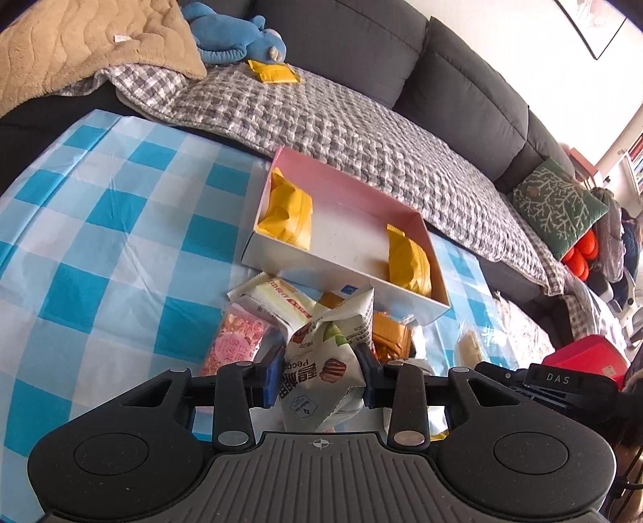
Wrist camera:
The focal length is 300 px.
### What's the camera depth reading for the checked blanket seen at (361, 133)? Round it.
52 cm

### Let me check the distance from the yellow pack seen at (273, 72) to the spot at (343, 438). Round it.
68 cm

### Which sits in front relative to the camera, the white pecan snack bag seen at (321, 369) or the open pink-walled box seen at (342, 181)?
The white pecan snack bag

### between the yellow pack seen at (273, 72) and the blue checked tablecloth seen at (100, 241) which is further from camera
The yellow pack

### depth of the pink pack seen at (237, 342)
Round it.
22 cm

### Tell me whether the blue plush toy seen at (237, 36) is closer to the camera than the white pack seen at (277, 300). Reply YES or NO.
NO

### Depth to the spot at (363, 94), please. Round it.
81 cm

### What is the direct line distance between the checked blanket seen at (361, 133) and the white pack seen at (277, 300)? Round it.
40 cm

